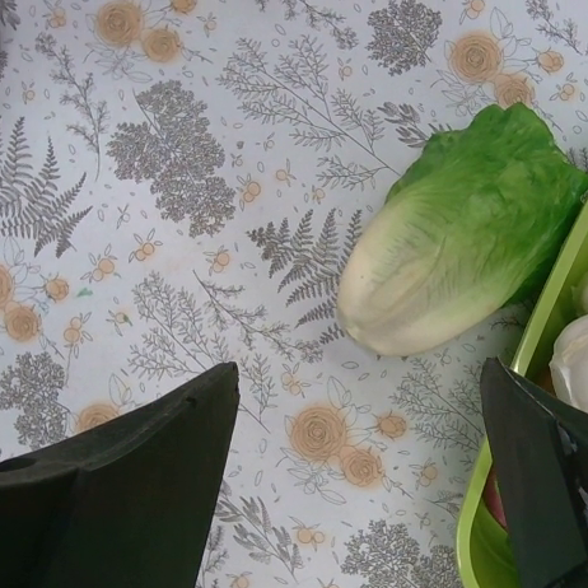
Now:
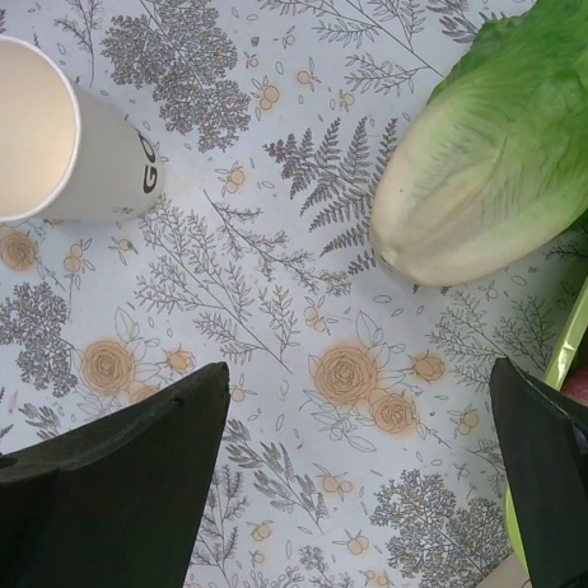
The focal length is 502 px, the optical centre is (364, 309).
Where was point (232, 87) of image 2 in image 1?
[219, 182]
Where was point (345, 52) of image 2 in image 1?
[317, 155]
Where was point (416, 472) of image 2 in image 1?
[383, 522]
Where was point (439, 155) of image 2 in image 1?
[393, 248]
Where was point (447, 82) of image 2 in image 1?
[401, 183]
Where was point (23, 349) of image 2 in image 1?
[21, 413]
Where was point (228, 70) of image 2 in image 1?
[216, 168]
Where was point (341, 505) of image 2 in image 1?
[315, 556]
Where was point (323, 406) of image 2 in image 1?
[298, 462]
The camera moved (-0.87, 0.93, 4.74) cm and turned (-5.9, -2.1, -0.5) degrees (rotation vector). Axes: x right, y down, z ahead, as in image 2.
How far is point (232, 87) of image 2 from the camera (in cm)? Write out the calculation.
Match in image 1: (219, 182)
Lens distortion: small
Without the rotation = (219, 182) rotated by (5.9, 2.1, 0.5) degrees = (236, 126)
Shift in y = 126 - 87 = 39 px
Pixels from centre = 126 - 309 = -183 px
Depth = (focal length × move down - pixels from centre × move ahead) / shift = (502 × 0.93 - (-183) × 4.74) / 39 = (466.86 - (-867.42)) / 39 = 1334.28 / 39 = 34.2 cm
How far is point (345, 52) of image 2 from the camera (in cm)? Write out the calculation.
Match in image 1: (317, 155)
Lens distortion: small
Without the rotation = (317, 155) rotated by (5.9, 2.1, 0.5) degrees = (336, 97)
Shift in y = 97 - 52 = 45 px
Pixels from centre = 97 - 309 = -212 px
Depth = (focal length × move down - pixels from centre × move ahead) / shift = (502 × 0.93 - (-212) × 4.74) / 45 = (466.86 - (-1004.88)) / 45 = 1471.74 / 45 = 32.7 cm
